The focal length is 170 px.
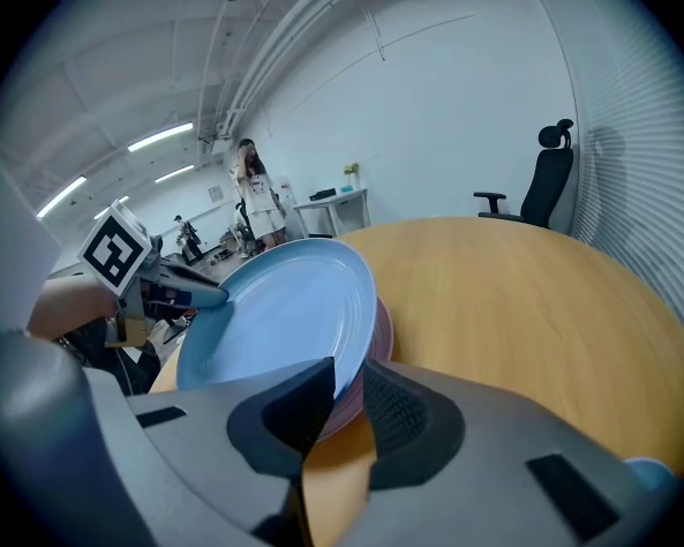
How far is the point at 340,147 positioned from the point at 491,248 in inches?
89.75

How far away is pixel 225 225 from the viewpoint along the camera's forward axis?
19.101 feet

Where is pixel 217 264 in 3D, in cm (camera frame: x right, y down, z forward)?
(-309.9, -21.2, 384.7)

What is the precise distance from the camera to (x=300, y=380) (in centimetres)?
7.6

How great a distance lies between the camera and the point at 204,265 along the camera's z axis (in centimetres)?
412.0

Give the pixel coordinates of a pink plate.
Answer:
(382, 329)

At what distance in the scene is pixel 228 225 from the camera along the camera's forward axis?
5.914m

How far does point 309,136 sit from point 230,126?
2404mm

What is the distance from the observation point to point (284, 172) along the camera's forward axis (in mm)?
3000

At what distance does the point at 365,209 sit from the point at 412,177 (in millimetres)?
763

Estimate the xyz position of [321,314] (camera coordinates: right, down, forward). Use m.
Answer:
(-0.019, 0.037, 0.155)

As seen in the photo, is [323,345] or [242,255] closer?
[323,345]

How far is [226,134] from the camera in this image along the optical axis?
3072 mm

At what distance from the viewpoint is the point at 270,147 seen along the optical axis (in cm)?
288.5

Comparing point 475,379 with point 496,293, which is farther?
point 496,293

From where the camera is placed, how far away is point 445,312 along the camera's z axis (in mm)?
213

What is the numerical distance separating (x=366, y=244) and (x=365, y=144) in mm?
1868

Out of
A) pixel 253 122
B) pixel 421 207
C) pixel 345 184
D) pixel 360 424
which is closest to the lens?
pixel 360 424
